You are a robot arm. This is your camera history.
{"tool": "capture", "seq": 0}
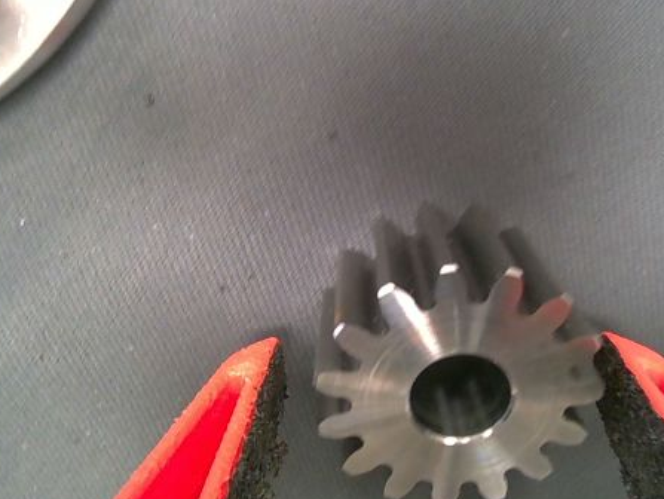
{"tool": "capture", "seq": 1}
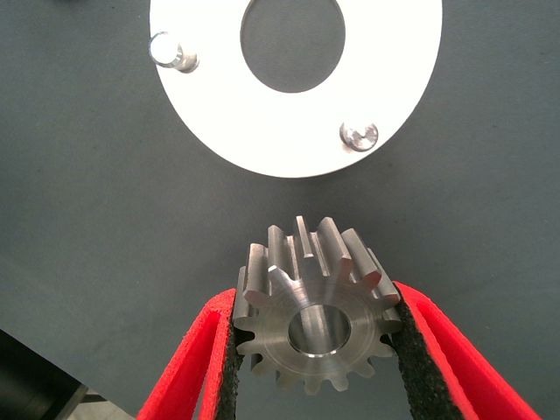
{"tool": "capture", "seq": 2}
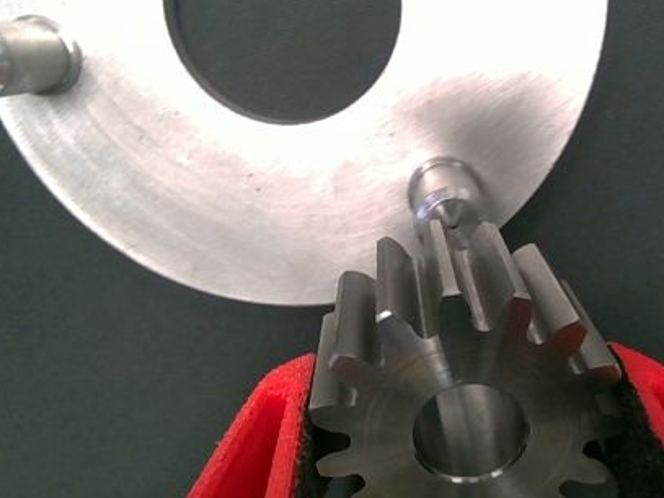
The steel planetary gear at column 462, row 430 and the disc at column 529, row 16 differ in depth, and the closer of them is the steel planetary gear.
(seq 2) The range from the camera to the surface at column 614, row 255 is 14.4 cm.
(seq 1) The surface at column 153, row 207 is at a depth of 19.6 cm.
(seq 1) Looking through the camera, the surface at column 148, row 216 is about 19.9 cm away.
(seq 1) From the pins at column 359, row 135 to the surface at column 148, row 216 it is 12.8 cm.
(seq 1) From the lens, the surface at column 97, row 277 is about 21.3 cm away.
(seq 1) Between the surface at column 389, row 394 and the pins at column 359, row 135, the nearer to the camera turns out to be the pins at column 359, row 135.
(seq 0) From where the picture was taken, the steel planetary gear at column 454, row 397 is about 9.1 cm away.
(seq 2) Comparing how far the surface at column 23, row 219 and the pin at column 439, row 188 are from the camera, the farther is the surface at column 23, row 219.
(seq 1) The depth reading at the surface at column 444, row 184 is 18.3 cm.
